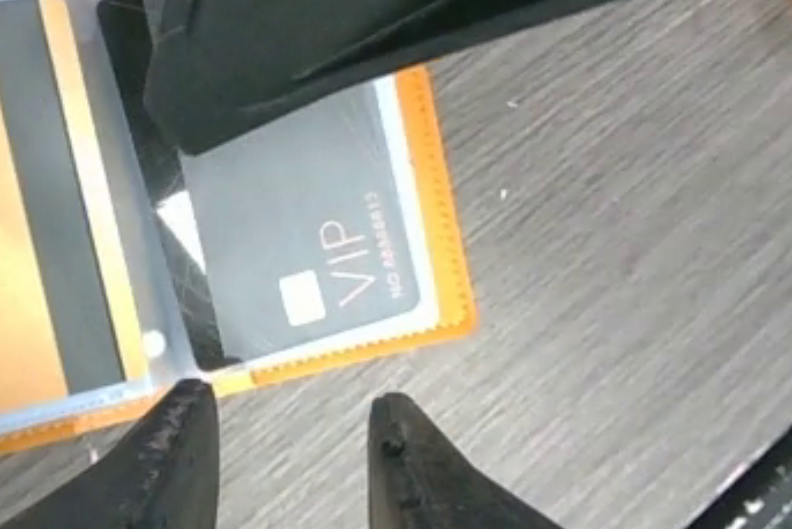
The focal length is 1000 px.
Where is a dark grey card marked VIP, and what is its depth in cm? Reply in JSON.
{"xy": [294, 192], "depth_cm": 22.6}
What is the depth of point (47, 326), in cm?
21.3
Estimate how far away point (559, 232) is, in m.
0.26
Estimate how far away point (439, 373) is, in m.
0.25
